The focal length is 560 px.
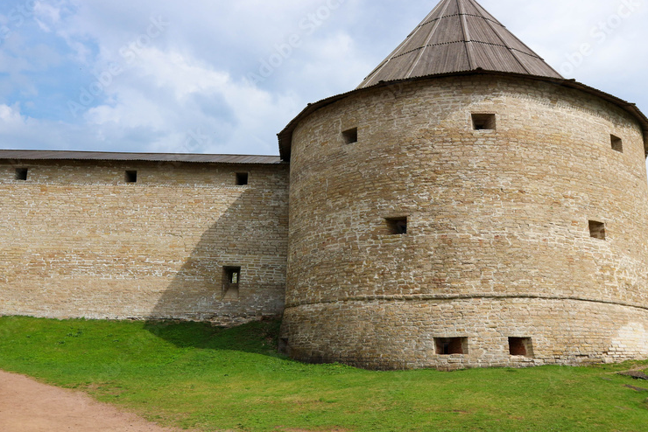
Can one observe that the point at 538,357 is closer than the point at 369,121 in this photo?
Yes

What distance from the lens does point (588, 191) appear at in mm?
13283

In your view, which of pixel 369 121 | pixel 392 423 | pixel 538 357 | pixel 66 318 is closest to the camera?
pixel 392 423

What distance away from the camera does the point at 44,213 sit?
64.3 feet

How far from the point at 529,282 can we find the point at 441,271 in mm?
1921

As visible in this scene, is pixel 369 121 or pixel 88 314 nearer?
pixel 369 121

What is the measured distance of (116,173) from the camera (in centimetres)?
1974

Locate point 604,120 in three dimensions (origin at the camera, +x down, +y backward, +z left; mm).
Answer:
(-2481, -14206, -7259)

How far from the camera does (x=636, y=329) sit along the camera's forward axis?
1298 cm

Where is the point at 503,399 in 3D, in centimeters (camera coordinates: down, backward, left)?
(303, -916, -297)

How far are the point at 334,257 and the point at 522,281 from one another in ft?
14.7

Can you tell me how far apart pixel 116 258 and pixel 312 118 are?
8322 millimetres

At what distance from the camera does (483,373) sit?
11.0 metres

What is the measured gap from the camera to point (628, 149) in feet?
48.1

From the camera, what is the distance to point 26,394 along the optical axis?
10.6 m

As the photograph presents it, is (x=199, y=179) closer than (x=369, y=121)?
No

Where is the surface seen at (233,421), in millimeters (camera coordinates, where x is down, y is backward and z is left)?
(3208, -8826, 1402)

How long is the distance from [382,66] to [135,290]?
10659 millimetres

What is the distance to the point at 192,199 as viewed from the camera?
760 inches

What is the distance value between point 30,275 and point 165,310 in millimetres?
4793

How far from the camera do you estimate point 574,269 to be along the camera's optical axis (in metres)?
12.5

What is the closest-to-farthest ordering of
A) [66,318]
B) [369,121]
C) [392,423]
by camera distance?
[392,423], [369,121], [66,318]

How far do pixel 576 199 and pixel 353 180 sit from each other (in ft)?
17.6
